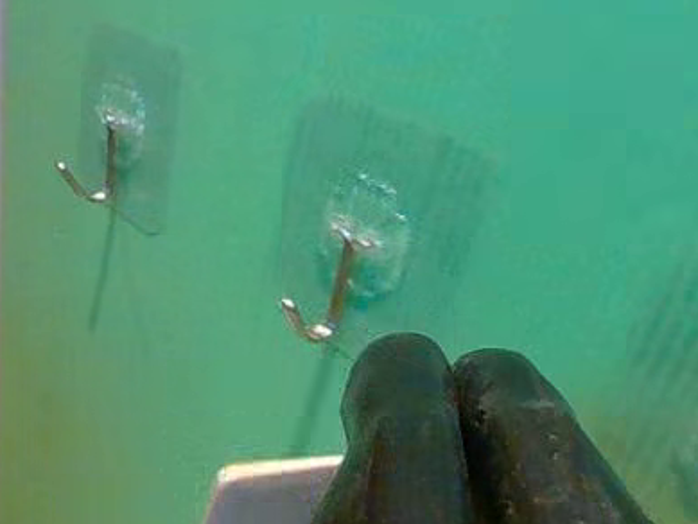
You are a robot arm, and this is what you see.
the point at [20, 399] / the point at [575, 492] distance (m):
0.311
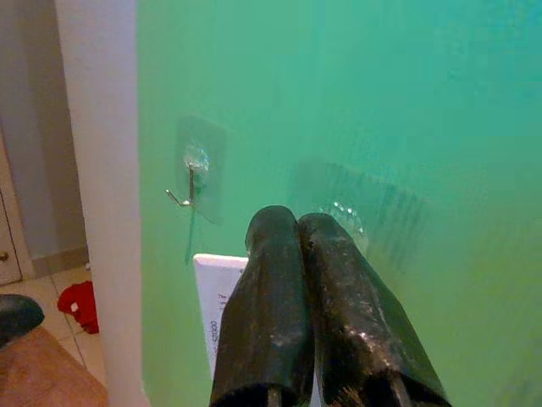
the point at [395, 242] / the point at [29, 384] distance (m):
1.160
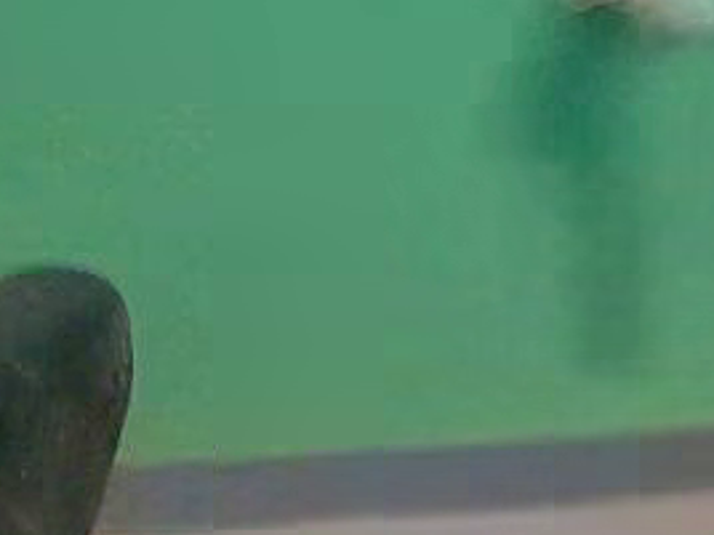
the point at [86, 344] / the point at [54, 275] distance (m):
0.010
